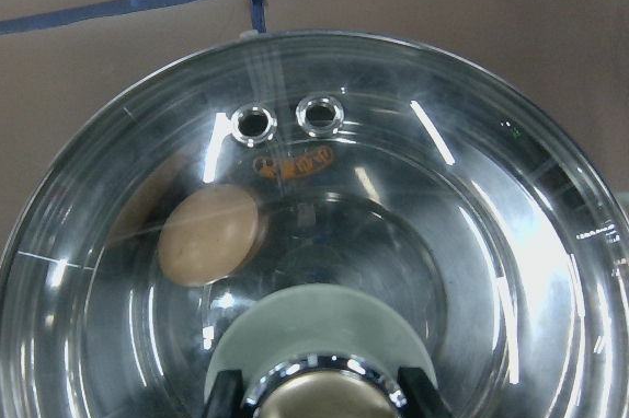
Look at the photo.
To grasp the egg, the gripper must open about 6 centimetres.
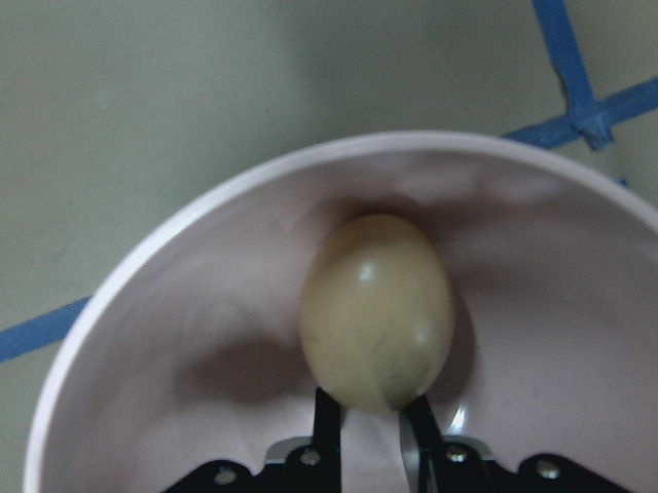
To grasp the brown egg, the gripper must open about 5 centimetres.
